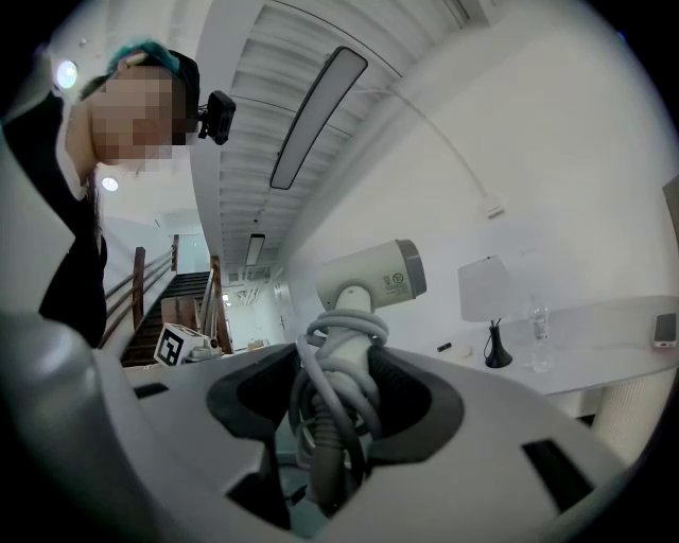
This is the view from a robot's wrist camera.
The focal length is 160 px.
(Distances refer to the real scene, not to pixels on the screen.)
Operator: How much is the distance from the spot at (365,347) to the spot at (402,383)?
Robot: Measured point to point, the spot at (365,347) and the spot at (402,383) are 3.8 cm apart.
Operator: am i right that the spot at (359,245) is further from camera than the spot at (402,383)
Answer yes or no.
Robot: yes
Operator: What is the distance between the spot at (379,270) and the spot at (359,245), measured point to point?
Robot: The real-world distance between the spot at (379,270) and the spot at (359,245) is approximately 125.8 cm.
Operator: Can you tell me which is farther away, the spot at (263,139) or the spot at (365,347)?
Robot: Between the spot at (365,347) and the spot at (263,139), the one that lies farther from the camera is the spot at (263,139).
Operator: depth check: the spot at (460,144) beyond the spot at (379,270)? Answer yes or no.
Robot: yes
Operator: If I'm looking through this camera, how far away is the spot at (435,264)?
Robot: Measured from the camera, the spot at (435,264) is 87.1 cm away.
